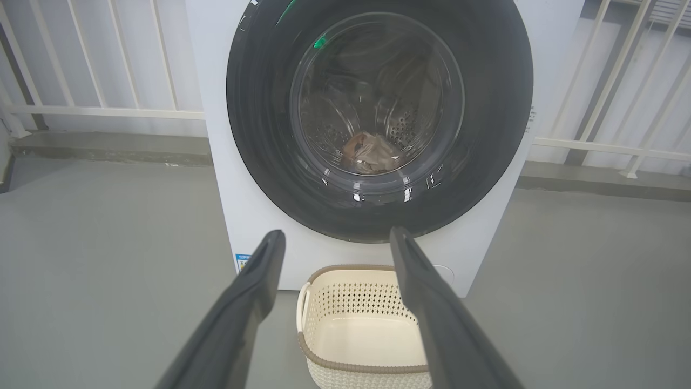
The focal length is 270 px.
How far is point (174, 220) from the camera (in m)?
0.89
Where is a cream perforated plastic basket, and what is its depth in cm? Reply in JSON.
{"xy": [358, 333], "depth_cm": 57.7}
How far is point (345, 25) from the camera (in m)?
0.39
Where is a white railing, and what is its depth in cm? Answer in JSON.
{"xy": [181, 115], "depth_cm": 114.7}
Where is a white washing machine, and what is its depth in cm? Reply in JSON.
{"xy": [368, 93], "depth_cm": 48.9}
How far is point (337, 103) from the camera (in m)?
0.50
